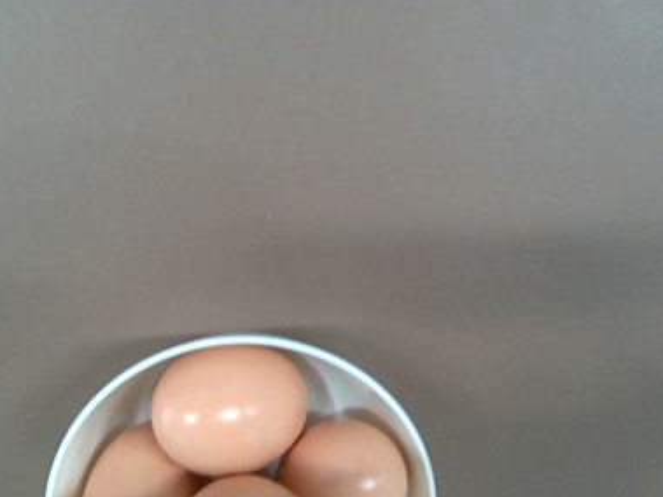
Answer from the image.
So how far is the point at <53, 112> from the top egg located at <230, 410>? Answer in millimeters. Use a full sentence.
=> The actual distance between the point at <53, 112> and the top egg located at <230, 410> is close to 112 mm.
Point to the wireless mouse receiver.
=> I can't find the wireless mouse receiver in this picture.
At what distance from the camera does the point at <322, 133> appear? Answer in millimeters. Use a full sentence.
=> In camera coordinates, the point at <322, 133> has a depth of 231 mm.
